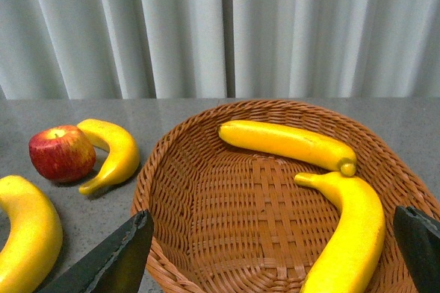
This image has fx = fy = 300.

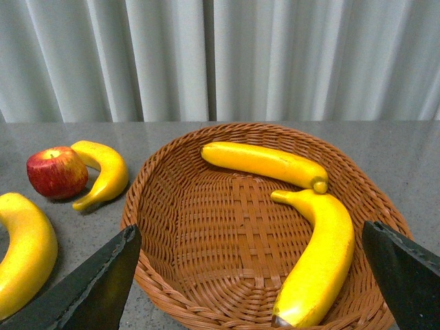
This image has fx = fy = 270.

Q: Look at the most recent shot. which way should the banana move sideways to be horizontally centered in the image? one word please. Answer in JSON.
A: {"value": "right"}
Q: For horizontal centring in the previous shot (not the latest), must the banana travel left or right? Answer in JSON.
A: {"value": "right"}
